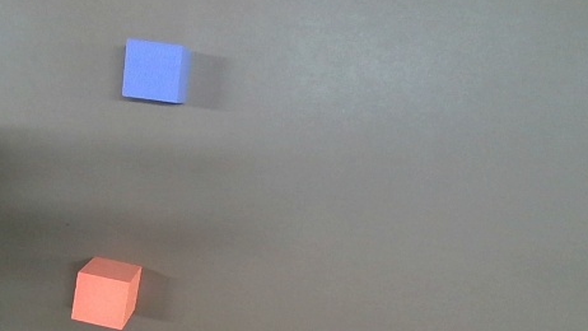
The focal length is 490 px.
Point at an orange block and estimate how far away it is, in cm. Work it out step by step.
Location: (108, 283)
Edges: (99, 325), (112, 260)
Size in the image = √((112 − 99)² + (325 − 260)²) = 66 px
True size ≈ 7.9 cm
Distance = focal length × true size / size in the image = 490 × 7.9 / 66 = 58.7 cm
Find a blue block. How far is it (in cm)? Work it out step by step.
Location: (155, 66)
Edges: (125, 67), (187, 75)
Size in the image = √((187 − 125)² + (75 − 67)²) = 63 px
True size ≈ 6.5 cm
Distance = focal length × true size / size in the image = 490 × 6.5 / 63 = 50.6 cm
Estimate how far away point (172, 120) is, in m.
0.580
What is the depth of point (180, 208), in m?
0.601
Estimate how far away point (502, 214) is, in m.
0.579
